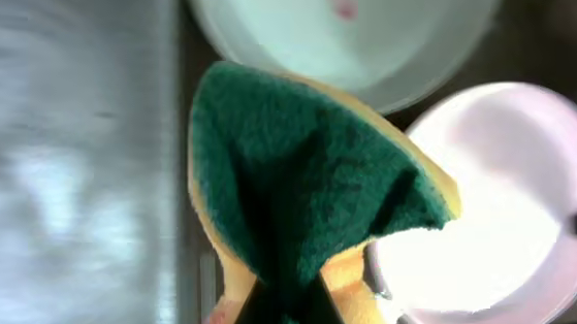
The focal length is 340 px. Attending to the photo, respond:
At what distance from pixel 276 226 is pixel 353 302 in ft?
0.126

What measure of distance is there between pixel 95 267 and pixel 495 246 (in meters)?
0.285

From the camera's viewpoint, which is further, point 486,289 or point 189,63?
point 486,289

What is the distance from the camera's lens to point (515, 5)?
0.244 m

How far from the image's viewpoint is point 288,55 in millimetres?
207

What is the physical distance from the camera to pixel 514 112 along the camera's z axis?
0.251m

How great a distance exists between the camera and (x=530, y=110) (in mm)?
252

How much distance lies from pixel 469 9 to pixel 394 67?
0.245 feet

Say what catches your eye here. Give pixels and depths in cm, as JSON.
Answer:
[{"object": "green-faced yellow sponge", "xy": [302, 174], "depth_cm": 8.6}]

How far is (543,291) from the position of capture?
10.58 inches

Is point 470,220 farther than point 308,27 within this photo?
Yes

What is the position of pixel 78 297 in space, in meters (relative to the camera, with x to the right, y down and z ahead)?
(-0.123, 0.080, 0.196)

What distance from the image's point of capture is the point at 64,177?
0.622 ft

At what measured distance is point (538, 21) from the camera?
0.818 ft

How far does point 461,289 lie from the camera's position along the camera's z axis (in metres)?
0.257

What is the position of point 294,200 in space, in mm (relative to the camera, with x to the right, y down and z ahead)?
(2, 10, 86)

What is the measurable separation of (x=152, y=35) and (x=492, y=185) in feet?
0.849

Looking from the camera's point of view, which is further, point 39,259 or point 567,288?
point 567,288
